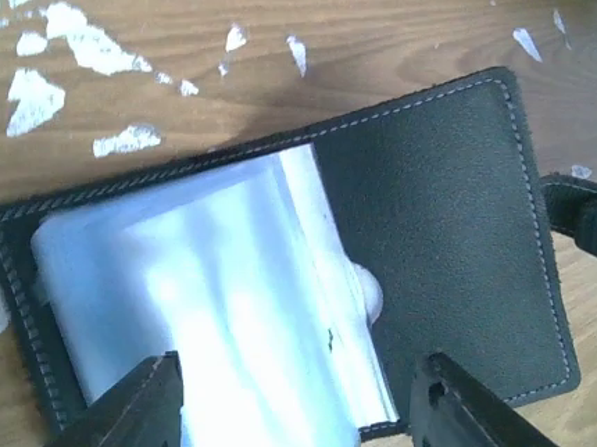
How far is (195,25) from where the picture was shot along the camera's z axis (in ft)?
0.549

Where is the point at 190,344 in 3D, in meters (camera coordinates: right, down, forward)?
(-0.026, 0.029, 0.132)

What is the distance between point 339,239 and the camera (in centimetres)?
16.1

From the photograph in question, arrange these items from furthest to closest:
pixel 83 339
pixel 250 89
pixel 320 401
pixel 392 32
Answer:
1. pixel 392 32
2. pixel 250 89
3. pixel 320 401
4. pixel 83 339

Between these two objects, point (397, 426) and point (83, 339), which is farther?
point (397, 426)

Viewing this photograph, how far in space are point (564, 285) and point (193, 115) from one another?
0.631 ft

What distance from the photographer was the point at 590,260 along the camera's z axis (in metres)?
0.271

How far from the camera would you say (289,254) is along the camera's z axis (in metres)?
0.151

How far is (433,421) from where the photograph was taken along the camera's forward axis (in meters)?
0.088

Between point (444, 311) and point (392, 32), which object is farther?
point (392, 32)

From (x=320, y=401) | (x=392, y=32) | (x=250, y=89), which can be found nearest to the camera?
(x=320, y=401)

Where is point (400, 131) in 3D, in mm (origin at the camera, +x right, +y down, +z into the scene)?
(29, -26, 153)

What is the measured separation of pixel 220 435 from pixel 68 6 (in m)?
0.121

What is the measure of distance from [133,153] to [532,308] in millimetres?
125

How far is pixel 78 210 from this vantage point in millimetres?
133

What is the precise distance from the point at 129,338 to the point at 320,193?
65 mm

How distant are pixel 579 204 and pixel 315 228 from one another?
0.088 metres

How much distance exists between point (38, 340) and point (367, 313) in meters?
0.090

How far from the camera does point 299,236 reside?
0.155 m

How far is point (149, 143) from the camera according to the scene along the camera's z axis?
156 millimetres

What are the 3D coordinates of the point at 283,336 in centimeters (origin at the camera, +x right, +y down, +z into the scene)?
(-0.4, 3.0, 14.6)

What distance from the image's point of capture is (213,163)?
15.4 centimetres
